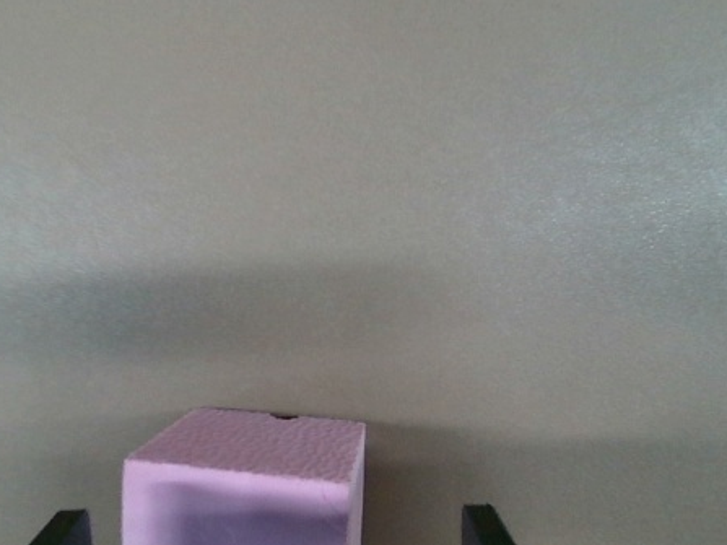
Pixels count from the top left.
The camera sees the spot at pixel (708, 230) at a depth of 19.8cm.
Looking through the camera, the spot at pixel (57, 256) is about 21.4cm away.
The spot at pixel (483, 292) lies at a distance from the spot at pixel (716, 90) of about 9.2cm.
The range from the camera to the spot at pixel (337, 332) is 20.7cm.
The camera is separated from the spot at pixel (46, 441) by 21.7cm.
